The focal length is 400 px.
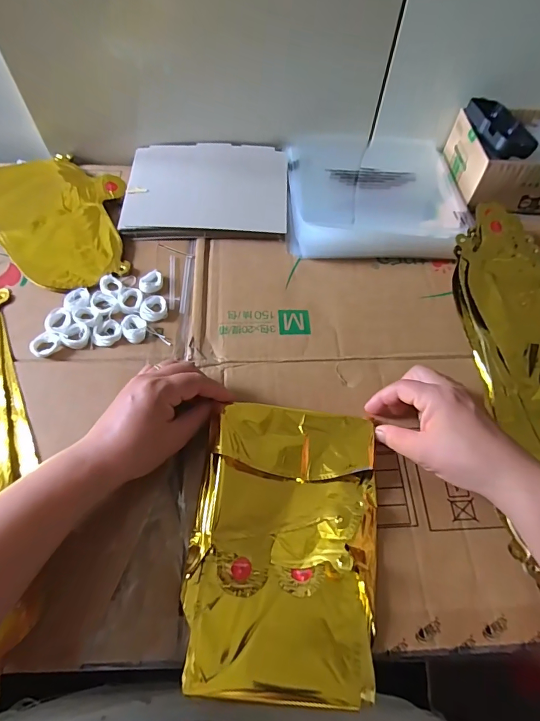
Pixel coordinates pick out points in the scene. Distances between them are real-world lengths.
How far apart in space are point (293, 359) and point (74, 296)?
0.819 feet

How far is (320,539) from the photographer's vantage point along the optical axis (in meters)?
0.322

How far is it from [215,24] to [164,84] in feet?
0.364

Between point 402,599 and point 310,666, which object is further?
point 402,599

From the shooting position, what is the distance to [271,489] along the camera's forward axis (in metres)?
0.342

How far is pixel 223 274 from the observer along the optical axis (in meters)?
0.473

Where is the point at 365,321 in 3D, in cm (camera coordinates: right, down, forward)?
(10.5, -4.2, 43.9)

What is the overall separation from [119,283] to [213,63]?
16.30 inches

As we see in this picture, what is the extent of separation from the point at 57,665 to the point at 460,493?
0.341 m

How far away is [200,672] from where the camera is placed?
0.928 feet

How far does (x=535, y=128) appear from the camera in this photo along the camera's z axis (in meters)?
0.556

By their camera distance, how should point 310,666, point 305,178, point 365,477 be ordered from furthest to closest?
point 305,178
point 365,477
point 310,666

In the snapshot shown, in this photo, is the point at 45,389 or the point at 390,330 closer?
the point at 45,389

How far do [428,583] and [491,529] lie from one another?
7.3 cm

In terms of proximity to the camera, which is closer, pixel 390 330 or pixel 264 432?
pixel 264 432

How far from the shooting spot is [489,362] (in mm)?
412

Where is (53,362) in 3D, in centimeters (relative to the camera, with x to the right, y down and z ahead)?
(-22.0, 0.2, 40.8)

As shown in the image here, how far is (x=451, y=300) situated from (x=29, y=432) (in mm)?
455

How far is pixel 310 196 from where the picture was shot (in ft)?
1.700

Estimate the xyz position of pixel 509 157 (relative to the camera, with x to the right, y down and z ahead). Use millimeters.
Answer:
(297, -251, 499)

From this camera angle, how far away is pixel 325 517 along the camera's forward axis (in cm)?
33.0

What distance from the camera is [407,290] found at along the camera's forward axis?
18.46 inches

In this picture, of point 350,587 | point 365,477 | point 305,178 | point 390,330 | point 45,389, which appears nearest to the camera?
point 350,587
